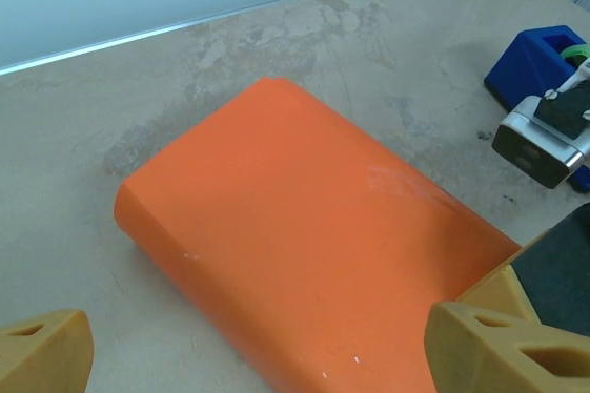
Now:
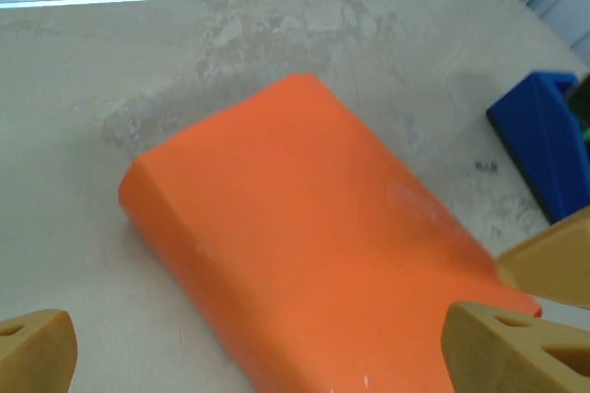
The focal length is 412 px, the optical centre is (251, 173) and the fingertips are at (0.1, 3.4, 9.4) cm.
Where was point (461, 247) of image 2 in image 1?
[460, 223]
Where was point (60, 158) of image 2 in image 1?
[67, 195]
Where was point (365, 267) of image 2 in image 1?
[352, 253]
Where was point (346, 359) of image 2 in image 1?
[336, 342]
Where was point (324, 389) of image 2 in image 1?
[316, 372]
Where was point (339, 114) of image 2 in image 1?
[312, 108]
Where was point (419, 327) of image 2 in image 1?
[411, 303]
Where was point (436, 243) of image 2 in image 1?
[432, 223]
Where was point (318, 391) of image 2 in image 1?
[310, 375]
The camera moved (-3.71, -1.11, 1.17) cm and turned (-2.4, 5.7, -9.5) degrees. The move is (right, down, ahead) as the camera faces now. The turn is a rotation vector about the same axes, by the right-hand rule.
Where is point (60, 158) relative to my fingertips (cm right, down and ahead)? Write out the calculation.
In image 1: (67, 195)
Lens distortion: small
Without the rotation = (67, 195) rotated by (2.4, -5.7, 9.5) degrees = (16, 143)
Parallax in x = 16 - 60 = -44 px
Pixels from centre = 16 - 251 = -235 px
Depth = (focal length · move right - pixels from centre · move ahead) / parallax = (412 · (-3.71) - (-235) · 1.17) / (-44) = (-1528.52 - (-274.95)) / (-44) = -1253.57 / (-44) = 28.5 cm
Right of the camera ≈ -13.4 cm
Down from the camera ≈ -1.1 cm
From the fingertips = (right, down, depth) - fingertips = (-13.4, -1.1, 28.5) - (0.1, 3.4, 9.4) = (-13.5, -4.5, 19.1) cm
If I closed now, would that point be between the fingertips? no
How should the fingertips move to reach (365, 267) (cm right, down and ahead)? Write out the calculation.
In image 1: (352, 253)
Lens distortion: small
Without the rotation = (352, 253) rotated by (2.4, -5.7, 9.5) degrees = (296, 246)
Parallax in x = 296 - 365 = -69 px
Pixels from centre = 296 - 251 = 45 px
Depth = (focal length · move right - pixels from centre · move ahead) / parallax = (412 · (-3.71) - 45 · 1.17) / (-69) = (-1528.52 - 52.65) / (-69) = -1581.17 / (-69) = 22.9 cm
Right of the camera = (x - centre x) · depth / focal length = (365 - 251) · 22.9 / 412 = 6.3 cm
Down from the camera = (y - centre y) · depth / focal length = (267 - 173) · 22.9 / 412 = 5.2 cm
From the fingertips = (right, down, depth) - fingertips = (6.3, 5.2, 22.9) - (0.1, 3.4, 9.4) = (6.2, 1.8, 13.5) cm
If I closed now, would that point be between the fingertips? no
